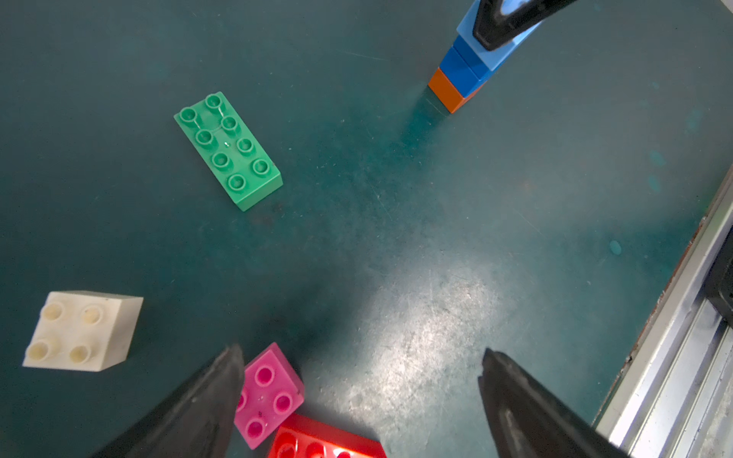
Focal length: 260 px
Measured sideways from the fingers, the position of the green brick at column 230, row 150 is 80 mm to the left.
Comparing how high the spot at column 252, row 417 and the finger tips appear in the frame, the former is lower.
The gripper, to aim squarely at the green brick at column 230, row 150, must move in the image up.
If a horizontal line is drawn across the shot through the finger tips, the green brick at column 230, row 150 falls above it.
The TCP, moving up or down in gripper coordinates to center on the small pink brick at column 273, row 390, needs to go 43 mm down.
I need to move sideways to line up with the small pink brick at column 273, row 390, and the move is 47 mm to the left.
